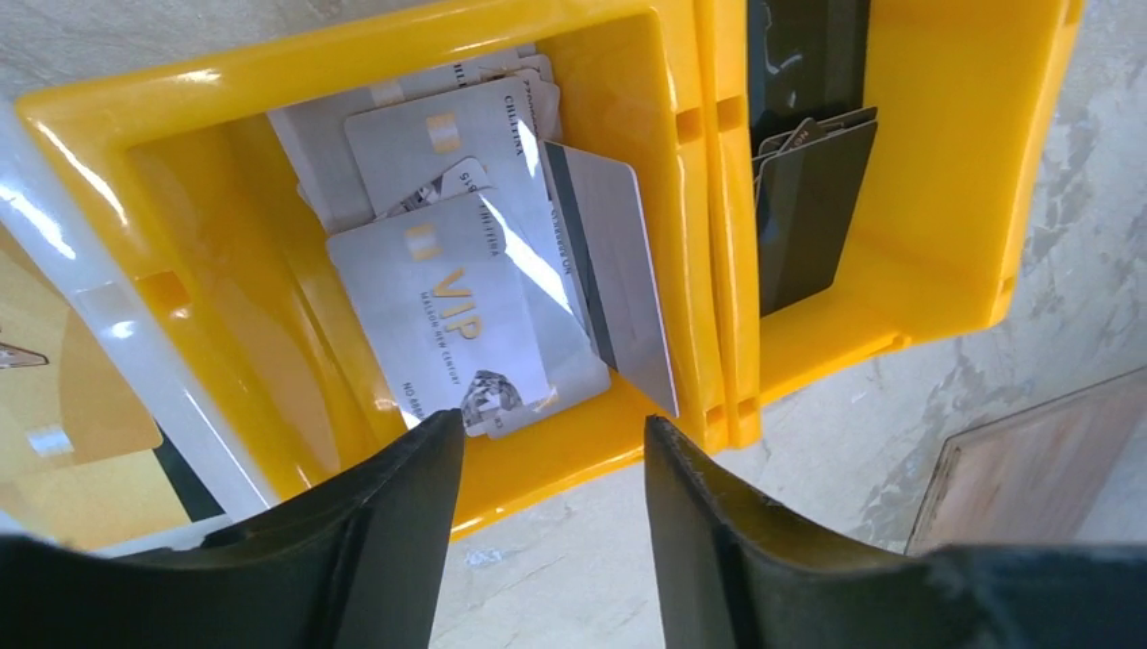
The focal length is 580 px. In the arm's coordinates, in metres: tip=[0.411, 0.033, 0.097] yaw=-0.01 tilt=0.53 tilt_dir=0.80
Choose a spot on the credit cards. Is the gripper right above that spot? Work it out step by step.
Credit cards: pixel (465, 304)
Where the gripper would land: (486, 318)
Error right in the image ≈ -0.006 m
Error up in the image ≈ 0.006 m
Image right, in the arm's axes = (cos(yaw), sin(yaw)) = (cos(-0.01), sin(-0.01)) = (1.000, -0.010)
Image up, in the arm's axes = (-sin(yaw), cos(yaw)) = (0.010, 1.000)
Move = error right × image right + error up × image up = -0.006 × (1.000, -0.010) + 0.006 × (0.010, 1.000) = (-0.006, 0.006) m
Goal = tip + move = (0.411, 0.033) + (-0.006, 0.006) = (0.405, 0.039) m
Distance to move = √((-0.006)² + 0.006²) = 0.008 m
Lined up (within 0.02 m)? 0.008 < 0.02, so yes
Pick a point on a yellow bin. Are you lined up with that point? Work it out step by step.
Yellow bin: pixel (122, 149)
Where the gripper would land: (486, 318)
Error right in the image ≈ -0.073 m
Error up in the image ≈ 0.071 m
Image right, in the arm's axes = (cos(yaw), sin(yaw)) = (cos(-0.01), sin(-0.01)) = (1.000, -0.010)
Image up, in the arm's axes = (-sin(yaw), cos(yaw)) = (0.010, 1.000)
Move = error right × image right + error up × image up = -0.073 × (1.000, -0.010) + 0.071 × (0.010, 1.000) = (-0.072, 0.072) m
Goal = tip + move = (0.411, 0.033) + (-0.072, 0.072) = (0.339, 0.105) m
Distance to move = √((-0.072)² + 0.072²) = 0.102 m
Lined up (within 0.02 m)? 0.102 ≥ 0.02, so no
